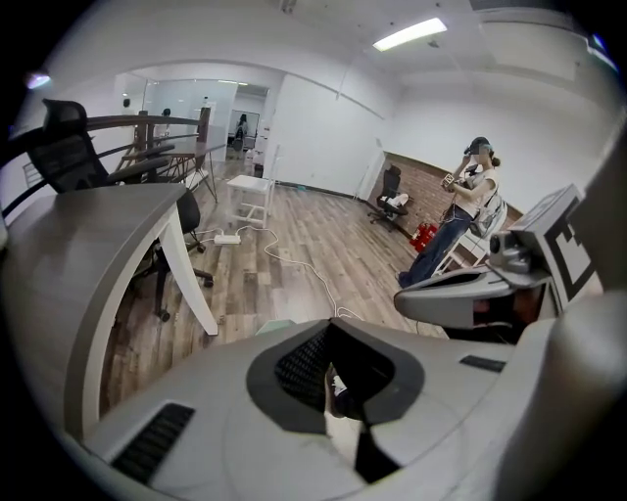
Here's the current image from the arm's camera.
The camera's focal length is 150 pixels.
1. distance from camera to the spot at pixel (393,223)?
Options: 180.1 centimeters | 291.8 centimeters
291.8 centimeters
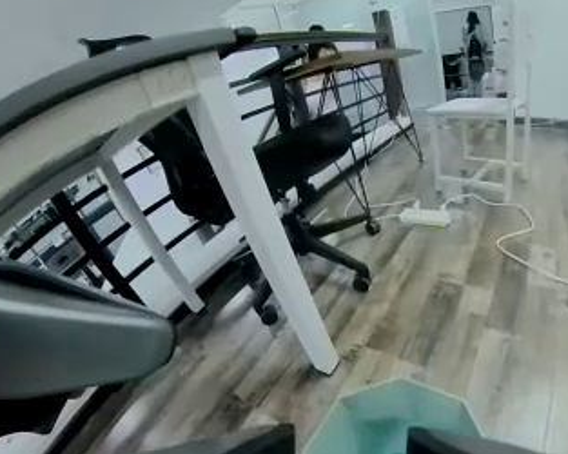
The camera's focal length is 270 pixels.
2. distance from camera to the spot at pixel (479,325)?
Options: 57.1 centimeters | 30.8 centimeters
57.1 centimeters
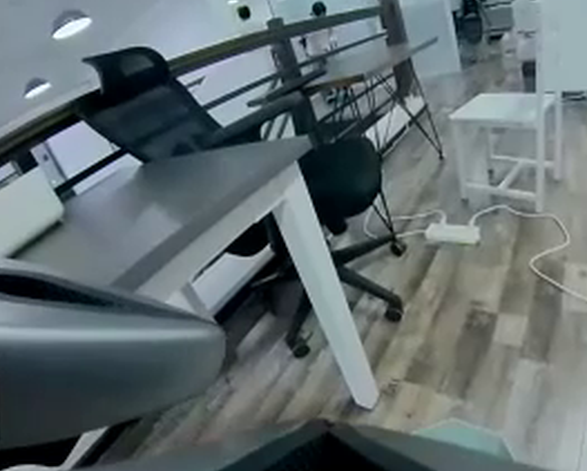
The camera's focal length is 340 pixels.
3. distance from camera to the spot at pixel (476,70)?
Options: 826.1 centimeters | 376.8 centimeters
376.8 centimeters
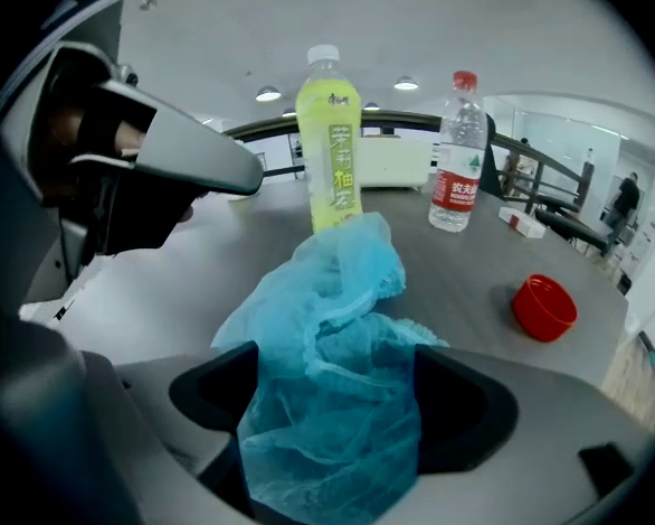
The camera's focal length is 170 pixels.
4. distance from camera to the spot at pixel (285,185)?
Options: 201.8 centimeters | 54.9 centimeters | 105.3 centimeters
54.9 centimeters
